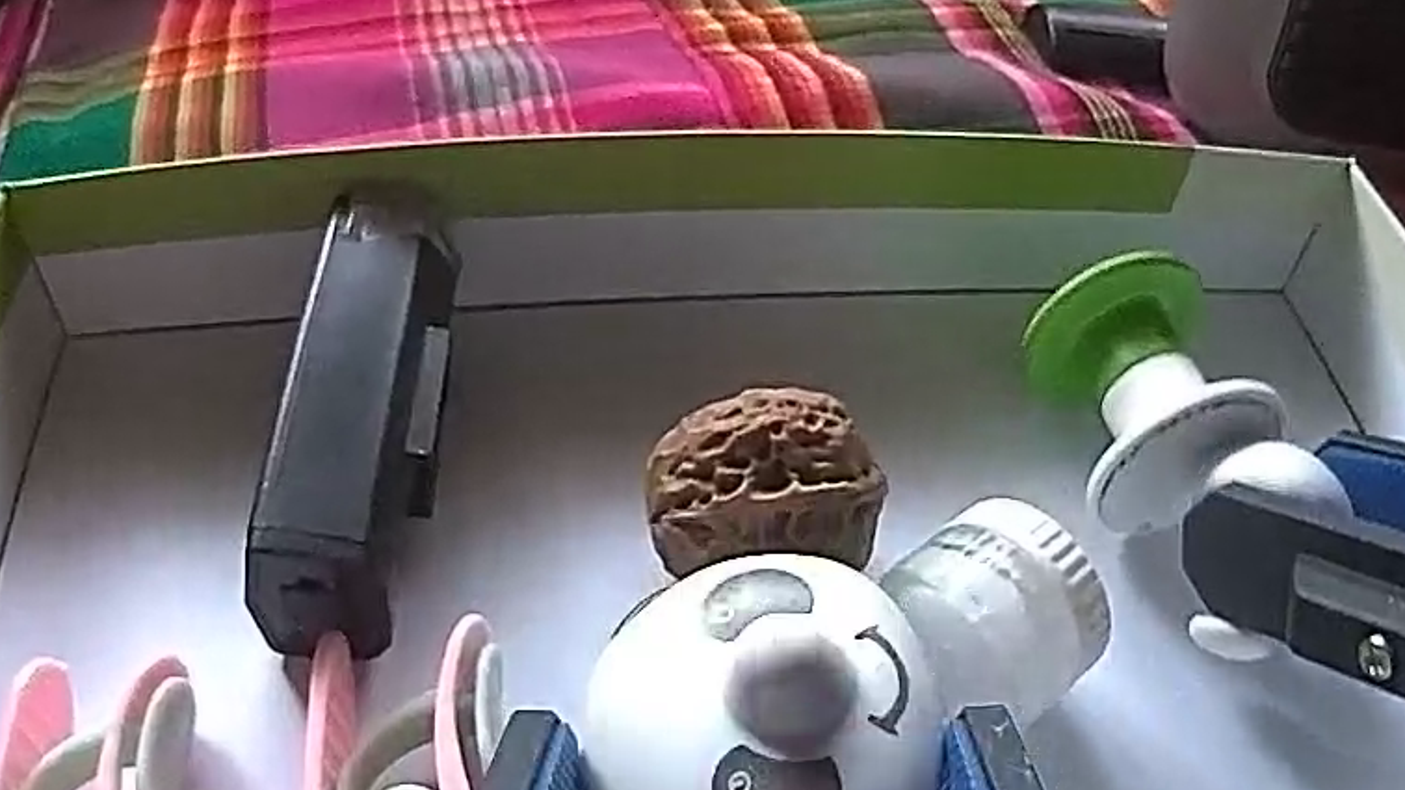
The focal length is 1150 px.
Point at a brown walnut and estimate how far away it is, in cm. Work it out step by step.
Location: (768, 480)
Opposite edges: (641, 487), (884, 472)
Size in the image = √((884 − 641)² + (487 − 472)²) = 243 px
Real size ≈ 3.2 cm
Distance from the camera = focal length × real size / size in the image = 1150 × 3.2 / 243 = 15.1 cm
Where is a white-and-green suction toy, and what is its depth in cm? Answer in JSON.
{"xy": [1149, 378], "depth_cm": 16.3}
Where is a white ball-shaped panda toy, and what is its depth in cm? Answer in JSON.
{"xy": [768, 768], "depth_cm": 11.0}
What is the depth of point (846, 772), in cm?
11.1
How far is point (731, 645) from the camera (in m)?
0.118
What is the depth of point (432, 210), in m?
0.167
